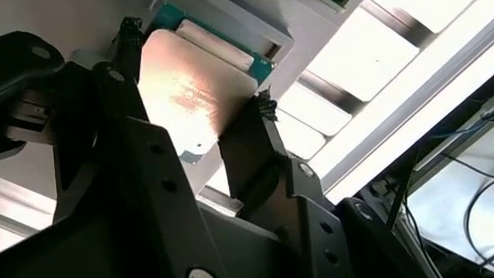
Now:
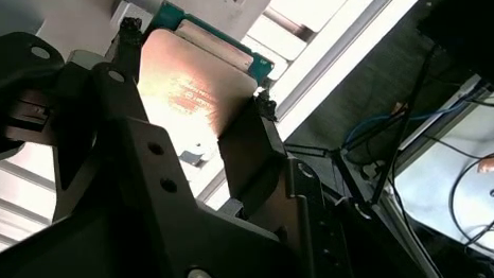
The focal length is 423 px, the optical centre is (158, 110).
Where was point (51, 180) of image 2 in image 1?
hidden
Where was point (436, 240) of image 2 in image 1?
[447, 259]
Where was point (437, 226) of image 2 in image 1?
[450, 245]
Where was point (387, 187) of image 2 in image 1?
[400, 207]
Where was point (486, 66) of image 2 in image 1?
out of view
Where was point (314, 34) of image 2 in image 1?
[362, 104]
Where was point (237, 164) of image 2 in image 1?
on the gripper
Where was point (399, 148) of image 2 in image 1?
[414, 168]
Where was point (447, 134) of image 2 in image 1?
[464, 152]
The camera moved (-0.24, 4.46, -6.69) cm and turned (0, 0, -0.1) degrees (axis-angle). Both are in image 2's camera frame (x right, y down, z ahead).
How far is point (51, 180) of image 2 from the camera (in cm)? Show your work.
Same point in image 1: hidden, so can't triangulate
Depth ~ 33.1 cm
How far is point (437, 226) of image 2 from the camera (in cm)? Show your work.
Same point in image 1: (450, 245)
Lens distortion: too large to triangulate
Depth ~ 136.8 cm
